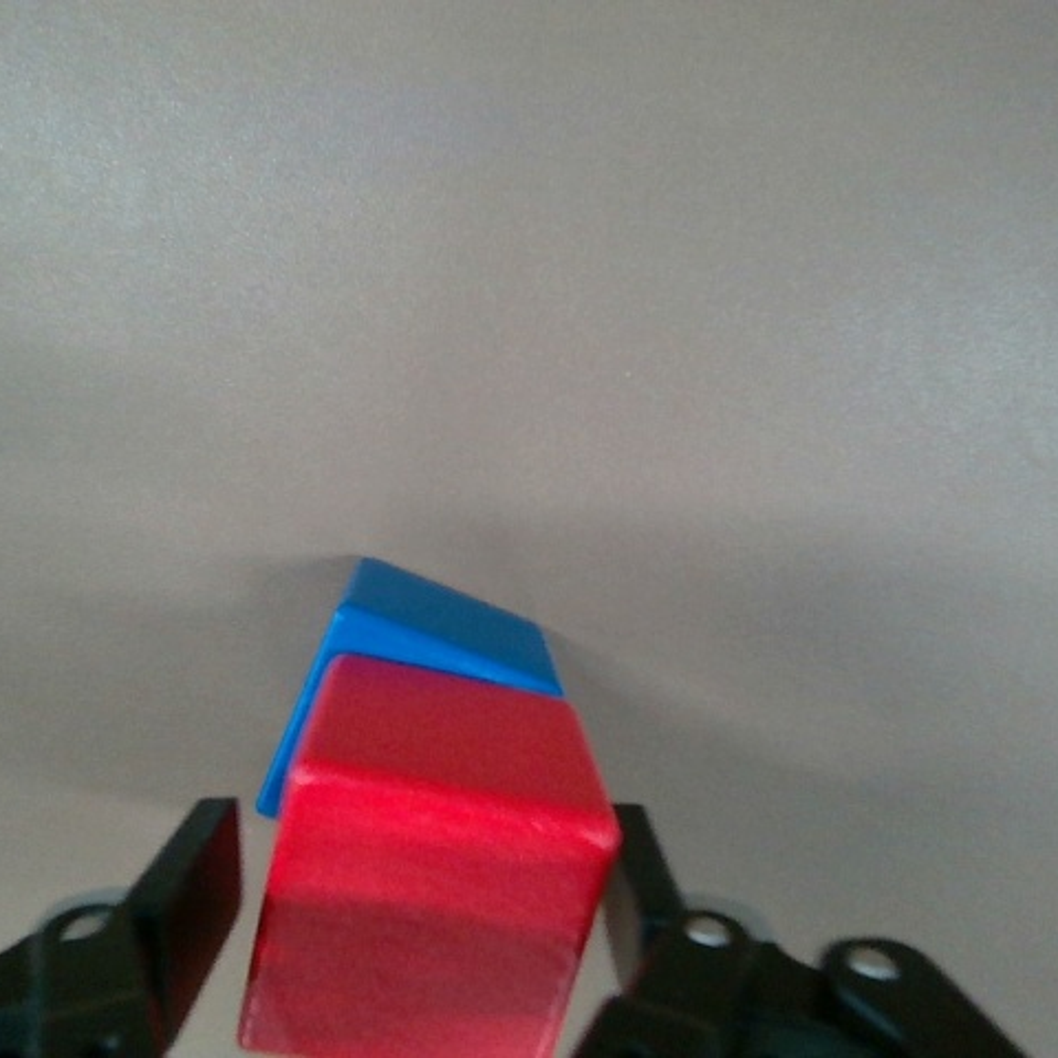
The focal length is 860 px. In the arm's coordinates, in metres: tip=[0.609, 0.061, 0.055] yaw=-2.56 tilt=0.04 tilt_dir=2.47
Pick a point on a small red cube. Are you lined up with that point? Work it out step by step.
Small red cube: at (428, 880)
Going straight down, the gripper lands at: (427, 842)
Error right in the picture ≈ 0.002 m
Error up in the picture ≈ 0.013 m, ignoring height (the point only appears below the landing spot because of the viewpoint)
Picture right, in the arm's axes = (cos(yaw), sin(yaw)) = (cos(-2.56), sin(-2.56)) = (-0.836, -0.549)
Picture up, in the arm's axes = (-sin(yaw), cos(yaw)) = (0.549, -0.836)
Move = error right * picture right + error up * picture up = 0.002 * (-0.836, -0.549) + 0.013 * (0.549, -0.836) = (0.005, -0.012) m
New position = tip + move = (0.609, 0.061) + (0.005, -0.012) = (0.614, 0.049) m
Distance to move = sqrt(0.005^2 + (-0.012)^2) = 0.013 m
Lined up (within 0.02 m)? 0.013 < 0.02, so yes
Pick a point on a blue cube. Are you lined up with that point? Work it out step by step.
Blue cube: at (433, 642)
Going straight down, the gripper lands at: (427, 842)
Error right in the picture ≈ 0.001 m
Error up in the picture ≈ 0.034 m
Picture right, in the arm's axes = (cos(yaw), sin(yaw)) = (cos(-2.56), sin(-2.56)) = (-0.836, -0.549)
Picture up, in the arm's axes = (-sin(yaw), cos(yaw)) = (0.549, -0.836)
Move = error right * picture right + error up * picture up = 0.001 * (-0.836, -0.549) + 0.034 * (0.549, -0.836) = (0.018, -0.029) m
New position = tip + move = (0.609, 0.061) + (0.018, -0.029) = (0.627, 0.032) m
Distance to move = sqrt(0.018^2 + (-0.029)^2) = 0.034 m
Lined up (within 0.02 m)? 0.034 >= 0.02, so no
